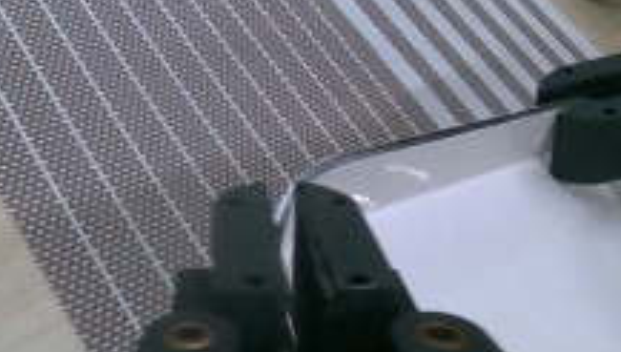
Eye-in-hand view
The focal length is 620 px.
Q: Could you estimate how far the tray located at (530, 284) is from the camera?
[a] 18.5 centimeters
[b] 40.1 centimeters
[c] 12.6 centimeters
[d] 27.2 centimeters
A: [a] 18.5 centimeters
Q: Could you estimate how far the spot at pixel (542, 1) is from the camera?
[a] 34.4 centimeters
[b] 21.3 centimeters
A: [a] 34.4 centimeters
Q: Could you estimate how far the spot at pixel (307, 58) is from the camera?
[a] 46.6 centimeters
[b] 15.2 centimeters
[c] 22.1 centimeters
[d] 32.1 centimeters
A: [c] 22.1 centimeters
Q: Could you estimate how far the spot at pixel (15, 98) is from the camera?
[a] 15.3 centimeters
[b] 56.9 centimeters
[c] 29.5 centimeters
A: [a] 15.3 centimeters
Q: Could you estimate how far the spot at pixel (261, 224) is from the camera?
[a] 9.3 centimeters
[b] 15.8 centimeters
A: [a] 9.3 centimeters
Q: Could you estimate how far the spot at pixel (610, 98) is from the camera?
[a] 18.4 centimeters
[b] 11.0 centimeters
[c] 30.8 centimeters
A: [a] 18.4 centimeters
